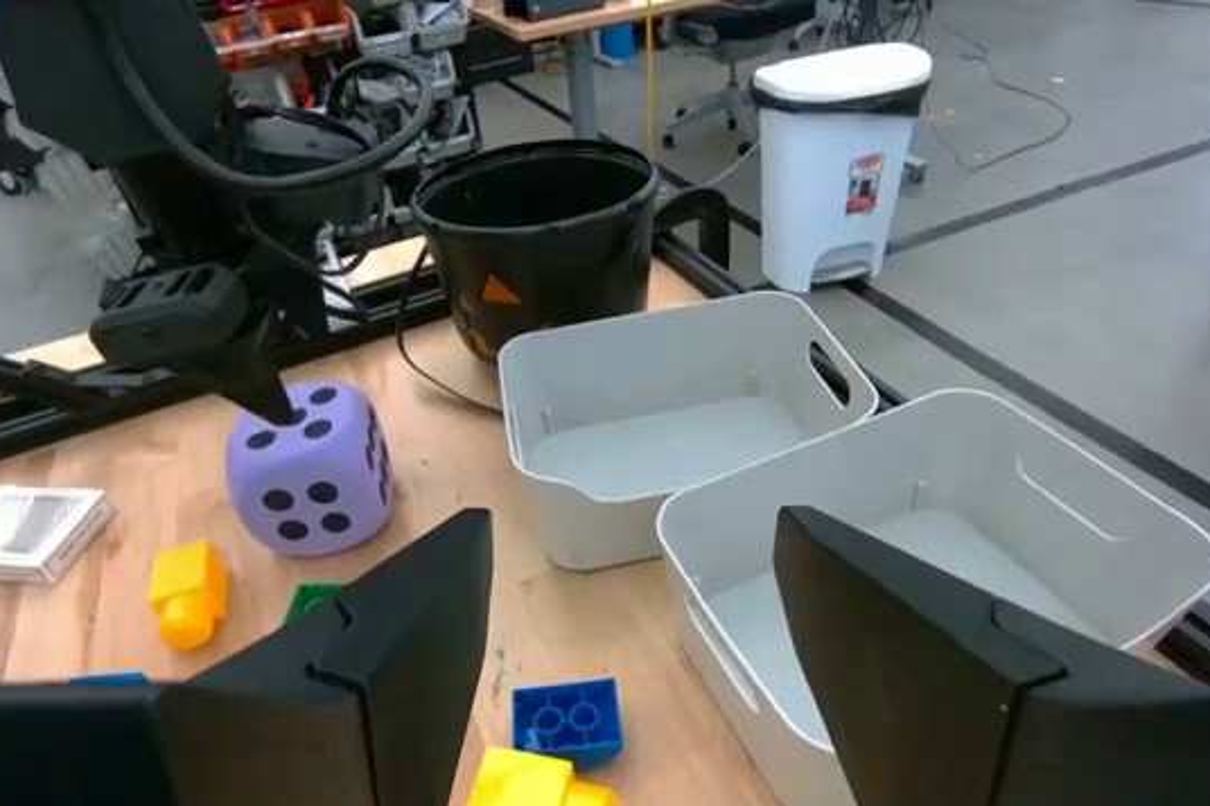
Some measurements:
Q: Check the length of the yellow block @ (183, 594). In cm, please. Digits only.
A: 5.8
Q: At what distance from the camera does the yellow block @ (183, 594) appear (cm)? Digits only.
A: 39.6
Q: Compute the norm of the vector from the purple die @ (310, 466) to the yellow block @ (183, 594). In cm, please. Digits only.
A: 9.7
